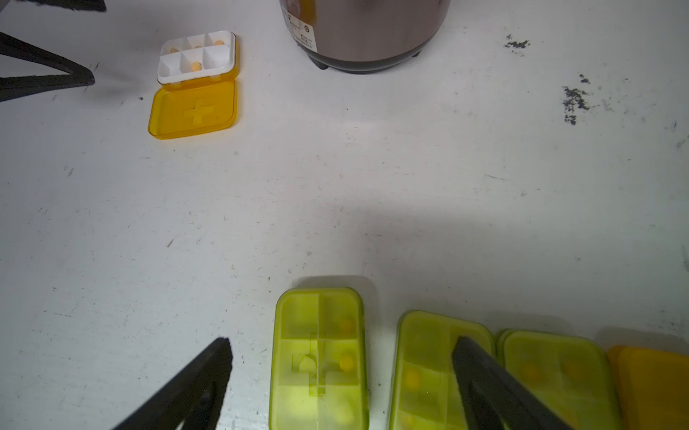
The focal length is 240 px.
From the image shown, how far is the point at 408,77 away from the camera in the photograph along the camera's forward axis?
11.11 inches

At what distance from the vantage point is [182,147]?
27.1 centimetres

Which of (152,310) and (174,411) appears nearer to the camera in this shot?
(174,411)

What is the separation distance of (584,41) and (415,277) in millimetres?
335

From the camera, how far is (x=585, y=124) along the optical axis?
9.70 inches

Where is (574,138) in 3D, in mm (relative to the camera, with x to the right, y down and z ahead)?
(234, -70, 242)

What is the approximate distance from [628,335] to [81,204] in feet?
1.672

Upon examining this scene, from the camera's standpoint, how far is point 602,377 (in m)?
0.162

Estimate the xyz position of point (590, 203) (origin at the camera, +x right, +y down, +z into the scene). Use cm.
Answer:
(22.7, -0.8, 22.0)

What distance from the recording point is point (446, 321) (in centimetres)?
18.1

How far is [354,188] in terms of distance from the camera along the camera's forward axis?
0.241m

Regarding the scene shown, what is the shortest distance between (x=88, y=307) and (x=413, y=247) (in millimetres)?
300

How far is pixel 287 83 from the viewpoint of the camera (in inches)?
11.49

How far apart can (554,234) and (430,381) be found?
163 millimetres

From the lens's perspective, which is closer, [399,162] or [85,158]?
[399,162]

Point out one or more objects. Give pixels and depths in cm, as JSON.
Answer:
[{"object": "closed lime-green pillbox", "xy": [319, 357], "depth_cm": 17.7}, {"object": "cooker", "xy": [365, 33], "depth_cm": 21.9}, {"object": "orange-lidded pillbox", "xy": [196, 86], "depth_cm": 29.4}]

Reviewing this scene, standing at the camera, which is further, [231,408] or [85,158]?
[85,158]

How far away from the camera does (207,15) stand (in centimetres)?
34.4
